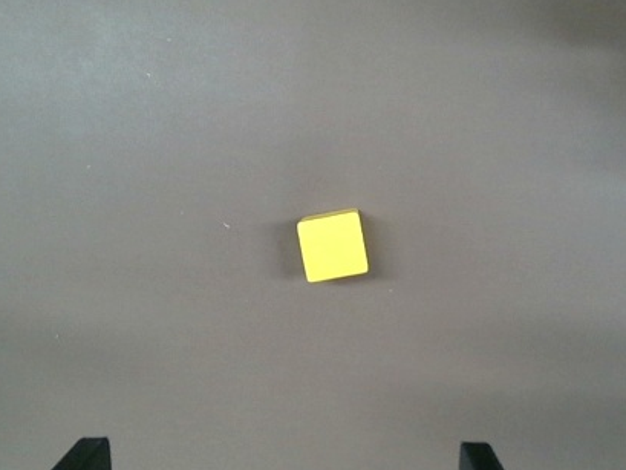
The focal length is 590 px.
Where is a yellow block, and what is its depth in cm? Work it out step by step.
Location: (331, 238)
Endpoints: (327, 213), (337, 278)
Apparent span = √((337 - 327)² + (278 - 213)²) = 66 px
Physical span ≈ 5.2 cm
Distance = focal length · physical span / apparent span = 590 · 5.2 / 66 = 46.5 cm
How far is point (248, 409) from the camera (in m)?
0.540
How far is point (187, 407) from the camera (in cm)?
54.2
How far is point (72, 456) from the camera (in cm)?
13.5
